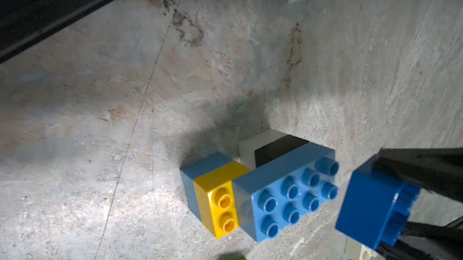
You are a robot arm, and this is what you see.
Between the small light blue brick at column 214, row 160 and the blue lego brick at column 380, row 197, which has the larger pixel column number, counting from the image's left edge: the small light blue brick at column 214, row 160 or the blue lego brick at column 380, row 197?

the blue lego brick

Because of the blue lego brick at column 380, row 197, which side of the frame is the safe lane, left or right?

left

